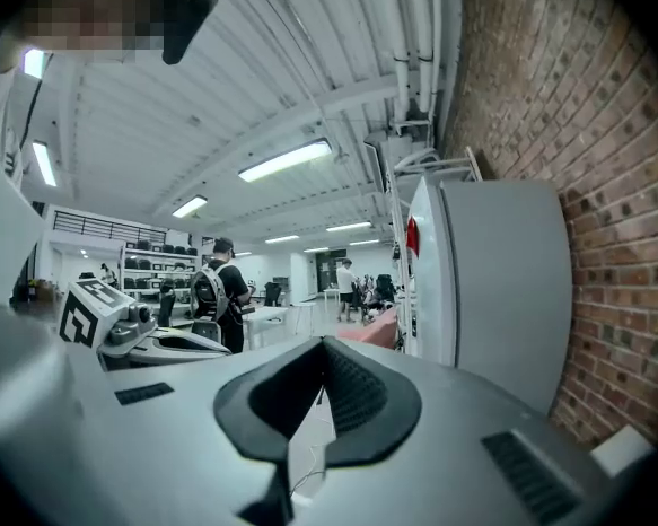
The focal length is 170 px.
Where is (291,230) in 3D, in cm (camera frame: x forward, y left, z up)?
(429.3, 96.9, 83.5)

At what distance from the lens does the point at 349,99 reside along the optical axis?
3.605 feet

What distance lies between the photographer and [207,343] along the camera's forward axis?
16.1cm

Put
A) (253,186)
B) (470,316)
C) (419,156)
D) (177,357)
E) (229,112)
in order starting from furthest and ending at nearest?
(253,186)
(229,112)
(419,156)
(470,316)
(177,357)

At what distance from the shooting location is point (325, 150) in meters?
1.527

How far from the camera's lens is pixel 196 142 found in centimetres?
146.6

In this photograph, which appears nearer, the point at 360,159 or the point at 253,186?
the point at 360,159

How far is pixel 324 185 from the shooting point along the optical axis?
2969 millimetres

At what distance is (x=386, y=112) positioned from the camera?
1408 mm

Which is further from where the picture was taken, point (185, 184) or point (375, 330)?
point (185, 184)

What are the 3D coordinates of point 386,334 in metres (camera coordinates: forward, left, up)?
(1.246, -0.448, -0.560)

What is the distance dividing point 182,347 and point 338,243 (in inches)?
170.84

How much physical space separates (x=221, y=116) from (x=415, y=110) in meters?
1.934

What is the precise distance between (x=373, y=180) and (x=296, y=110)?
1960mm

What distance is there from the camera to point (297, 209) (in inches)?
136.94

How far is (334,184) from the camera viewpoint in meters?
2.952

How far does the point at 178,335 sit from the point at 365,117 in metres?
2.248

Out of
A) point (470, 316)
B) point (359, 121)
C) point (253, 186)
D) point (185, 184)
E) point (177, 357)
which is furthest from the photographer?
point (253, 186)

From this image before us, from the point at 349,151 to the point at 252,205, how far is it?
2410mm

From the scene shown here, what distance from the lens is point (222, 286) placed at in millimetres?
1373

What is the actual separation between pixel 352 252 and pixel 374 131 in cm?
335.0

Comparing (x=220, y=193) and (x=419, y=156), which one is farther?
(x=220, y=193)

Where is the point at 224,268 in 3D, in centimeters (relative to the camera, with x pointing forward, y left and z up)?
(145.1, 99.2, -5.7)
